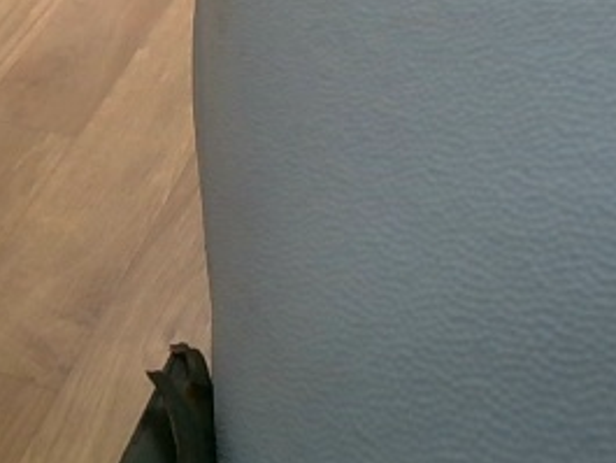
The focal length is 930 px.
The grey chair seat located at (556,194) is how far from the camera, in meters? 0.065 m, roughly.
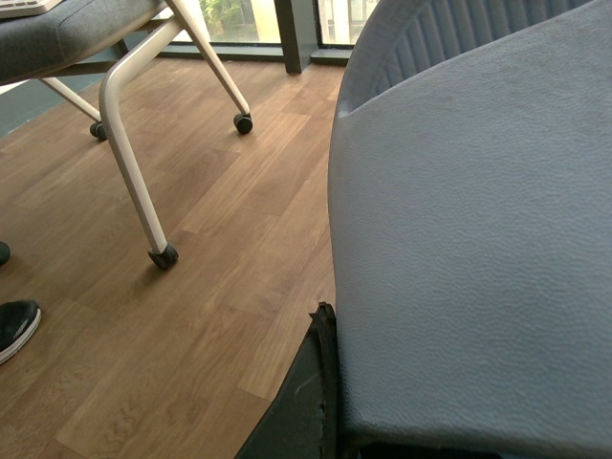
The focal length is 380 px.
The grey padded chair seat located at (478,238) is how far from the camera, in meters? 0.062 m, roughly.
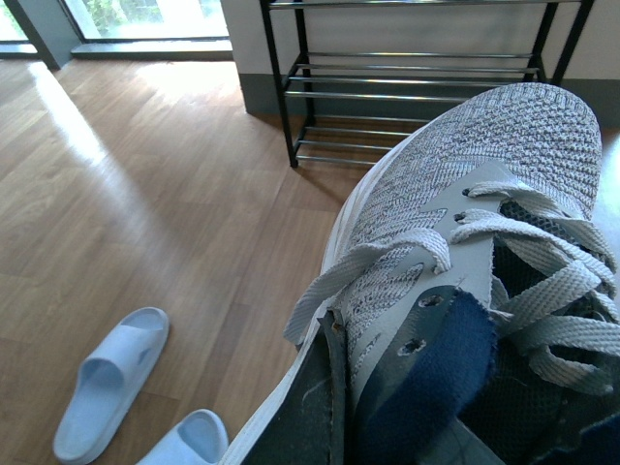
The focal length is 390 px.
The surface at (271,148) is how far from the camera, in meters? 0.988 m, roughly.
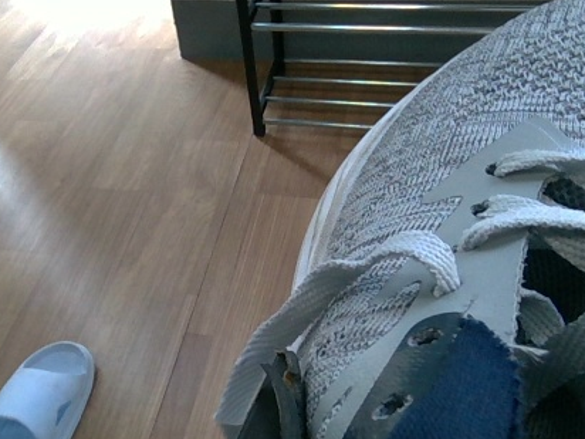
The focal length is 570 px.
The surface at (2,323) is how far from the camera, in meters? 0.702 m, roughly.
